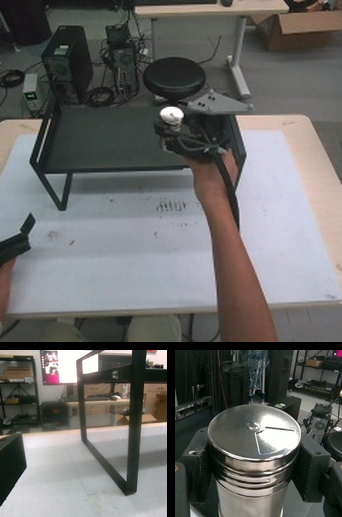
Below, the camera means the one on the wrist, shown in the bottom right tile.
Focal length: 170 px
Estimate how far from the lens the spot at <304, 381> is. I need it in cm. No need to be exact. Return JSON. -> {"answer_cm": 304}
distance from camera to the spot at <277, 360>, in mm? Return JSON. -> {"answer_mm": 2226}
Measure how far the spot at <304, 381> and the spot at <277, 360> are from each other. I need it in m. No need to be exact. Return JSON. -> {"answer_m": 0.98}
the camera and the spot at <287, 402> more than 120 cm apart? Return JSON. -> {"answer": true}
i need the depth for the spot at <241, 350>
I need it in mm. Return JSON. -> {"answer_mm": 2413}
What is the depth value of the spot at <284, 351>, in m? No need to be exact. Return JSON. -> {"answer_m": 2.17}
